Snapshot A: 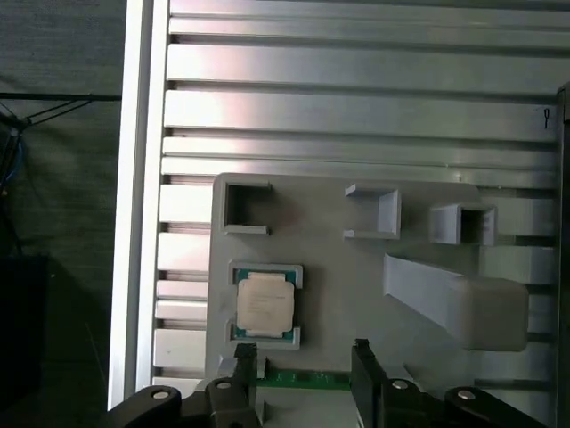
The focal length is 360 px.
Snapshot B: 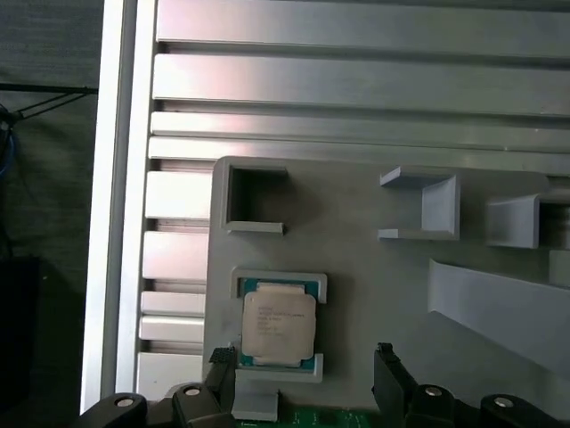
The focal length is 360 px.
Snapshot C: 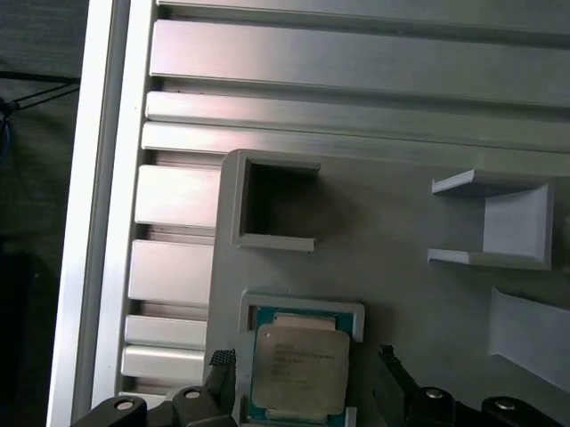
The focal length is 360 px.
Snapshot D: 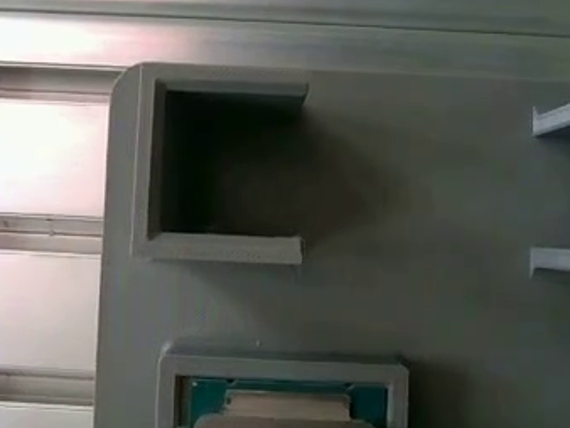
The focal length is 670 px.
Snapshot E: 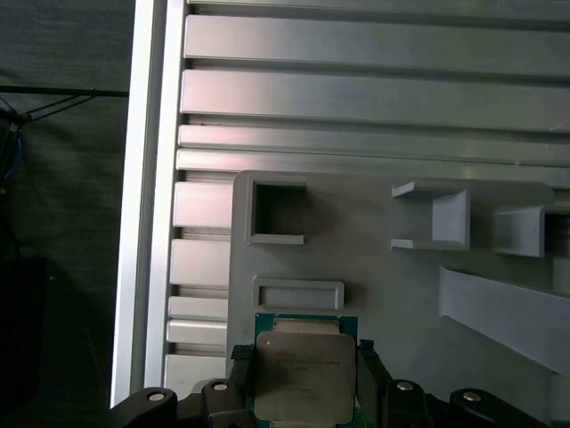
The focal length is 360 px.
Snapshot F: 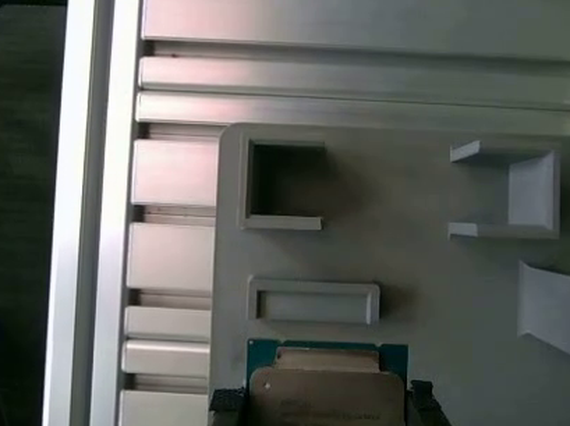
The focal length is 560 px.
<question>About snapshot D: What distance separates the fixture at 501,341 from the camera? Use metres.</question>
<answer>0.172</answer>
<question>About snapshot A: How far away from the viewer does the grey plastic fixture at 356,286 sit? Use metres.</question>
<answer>0.285</answer>
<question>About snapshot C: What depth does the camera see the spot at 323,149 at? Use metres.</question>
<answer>0.186</answer>
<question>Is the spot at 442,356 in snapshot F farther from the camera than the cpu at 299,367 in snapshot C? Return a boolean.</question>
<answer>true</answer>
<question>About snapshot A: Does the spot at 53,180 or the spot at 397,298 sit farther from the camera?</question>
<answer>spot at 53,180</answer>
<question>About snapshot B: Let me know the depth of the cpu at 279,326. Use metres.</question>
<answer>0.208</answer>
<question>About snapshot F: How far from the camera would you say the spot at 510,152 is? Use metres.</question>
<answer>0.224</answer>
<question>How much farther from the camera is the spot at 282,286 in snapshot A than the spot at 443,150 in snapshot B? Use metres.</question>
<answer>0.038</answer>
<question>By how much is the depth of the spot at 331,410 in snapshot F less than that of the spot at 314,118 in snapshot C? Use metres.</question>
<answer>0.036</answer>
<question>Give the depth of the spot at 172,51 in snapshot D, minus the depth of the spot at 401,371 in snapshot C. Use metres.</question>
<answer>0.055</answer>
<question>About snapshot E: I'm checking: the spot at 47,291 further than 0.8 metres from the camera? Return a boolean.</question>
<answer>true</answer>
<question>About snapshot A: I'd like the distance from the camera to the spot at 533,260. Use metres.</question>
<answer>0.291</answer>
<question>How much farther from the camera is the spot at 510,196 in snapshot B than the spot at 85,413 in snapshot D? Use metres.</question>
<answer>0.050</answer>
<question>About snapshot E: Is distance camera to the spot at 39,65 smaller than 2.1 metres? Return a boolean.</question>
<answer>true</answer>
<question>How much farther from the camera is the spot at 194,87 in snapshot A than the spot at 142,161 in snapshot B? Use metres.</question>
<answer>0.065</answer>
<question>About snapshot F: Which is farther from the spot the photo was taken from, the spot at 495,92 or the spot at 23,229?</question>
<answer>spot at 23,229</answer>
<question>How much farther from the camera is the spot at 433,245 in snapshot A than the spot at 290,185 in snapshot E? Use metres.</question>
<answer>0.073</answer>
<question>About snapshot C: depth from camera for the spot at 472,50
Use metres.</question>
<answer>0.187</answer>
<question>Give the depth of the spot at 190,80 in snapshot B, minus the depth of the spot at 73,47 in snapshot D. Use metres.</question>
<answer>0.062</answer>
